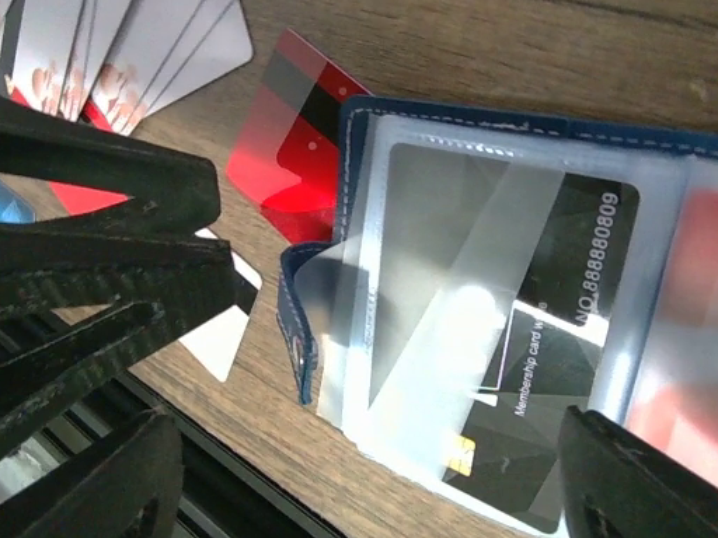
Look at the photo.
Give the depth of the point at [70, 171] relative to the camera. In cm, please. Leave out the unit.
10.6
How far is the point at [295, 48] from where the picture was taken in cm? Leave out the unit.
15.0
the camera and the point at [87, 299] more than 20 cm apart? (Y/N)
N
